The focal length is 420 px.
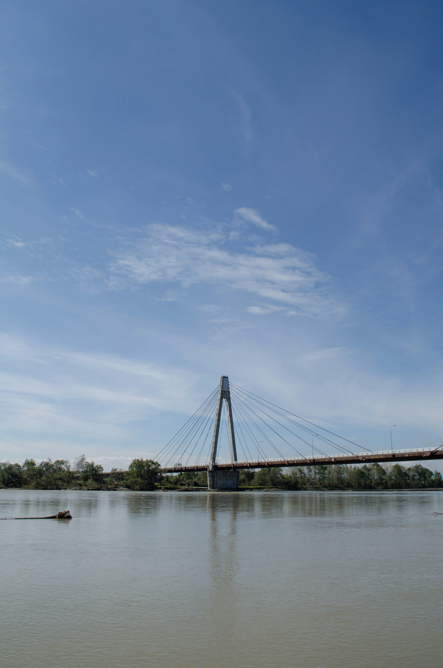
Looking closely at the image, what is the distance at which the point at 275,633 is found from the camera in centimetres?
786

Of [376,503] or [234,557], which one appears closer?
[234,557]

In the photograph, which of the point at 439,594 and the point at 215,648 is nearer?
the point at 215,648

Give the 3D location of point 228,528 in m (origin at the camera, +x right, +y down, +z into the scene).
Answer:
(0.36, 10.83, 23.56)

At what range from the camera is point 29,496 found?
6744cm

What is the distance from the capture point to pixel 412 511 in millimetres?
40906

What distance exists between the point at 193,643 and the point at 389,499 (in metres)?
68.6

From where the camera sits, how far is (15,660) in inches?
260

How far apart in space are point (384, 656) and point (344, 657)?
66 cm

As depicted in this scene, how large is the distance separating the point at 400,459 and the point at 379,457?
11.3ft

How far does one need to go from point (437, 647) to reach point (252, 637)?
3190mm

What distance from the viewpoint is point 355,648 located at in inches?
285

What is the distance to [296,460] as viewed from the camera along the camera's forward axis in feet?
250

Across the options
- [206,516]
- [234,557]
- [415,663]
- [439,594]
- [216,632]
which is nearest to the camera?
[415,663]

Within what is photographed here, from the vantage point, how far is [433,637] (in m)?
7.74

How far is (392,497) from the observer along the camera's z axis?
76.9 meters

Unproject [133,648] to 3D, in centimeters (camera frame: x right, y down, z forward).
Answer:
(-148, 532, 717)

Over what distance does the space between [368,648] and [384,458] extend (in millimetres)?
67513

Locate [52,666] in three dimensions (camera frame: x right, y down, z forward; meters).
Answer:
(-2.56, 5.05, 6.43)

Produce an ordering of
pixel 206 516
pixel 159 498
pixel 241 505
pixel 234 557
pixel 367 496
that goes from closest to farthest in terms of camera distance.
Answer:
pixel 234 557, pixel 206 516, pixel 241 505, pixel 159 498, pixel 367 496

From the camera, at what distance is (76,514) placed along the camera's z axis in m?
32.8

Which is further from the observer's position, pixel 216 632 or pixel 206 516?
pixel 206 516

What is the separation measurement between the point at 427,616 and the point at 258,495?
237 feet
